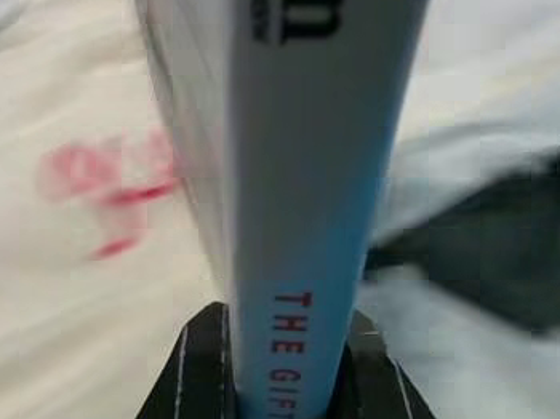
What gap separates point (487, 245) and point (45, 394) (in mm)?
153

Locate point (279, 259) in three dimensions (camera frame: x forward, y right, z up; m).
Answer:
(0.062, 0.000, -0.005)

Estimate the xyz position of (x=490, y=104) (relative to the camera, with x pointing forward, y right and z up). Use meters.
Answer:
(0.270, 0.082, 0.041)

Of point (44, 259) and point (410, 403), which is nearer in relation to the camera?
point (410, 403)

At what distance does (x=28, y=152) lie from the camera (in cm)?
24.8

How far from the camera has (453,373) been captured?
0.212m

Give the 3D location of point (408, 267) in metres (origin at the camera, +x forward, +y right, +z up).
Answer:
(0.217, 0.041, -0.019)

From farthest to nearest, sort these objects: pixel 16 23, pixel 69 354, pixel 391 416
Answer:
pixel 16 23 > pixel 69 354 > pixel 391 416

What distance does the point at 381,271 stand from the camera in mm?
217

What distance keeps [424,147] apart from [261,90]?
21.2cm

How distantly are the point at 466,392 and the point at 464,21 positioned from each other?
7.22 inches

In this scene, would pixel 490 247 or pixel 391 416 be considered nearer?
pixel 391 416

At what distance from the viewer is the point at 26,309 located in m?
0.216

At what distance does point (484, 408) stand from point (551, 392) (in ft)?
0.071

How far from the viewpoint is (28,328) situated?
21.3cm

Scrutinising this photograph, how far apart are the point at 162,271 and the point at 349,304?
0.169 metres

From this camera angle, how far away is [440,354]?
21.3 cm

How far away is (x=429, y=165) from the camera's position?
0.814 feet

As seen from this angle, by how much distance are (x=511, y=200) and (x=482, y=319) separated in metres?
0.045

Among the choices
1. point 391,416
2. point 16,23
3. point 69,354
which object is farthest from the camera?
point 16,23

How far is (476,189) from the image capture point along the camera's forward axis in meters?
0.237

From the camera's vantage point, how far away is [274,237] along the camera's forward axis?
61 millimetres

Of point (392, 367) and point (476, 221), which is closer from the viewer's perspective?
point (392, 367)
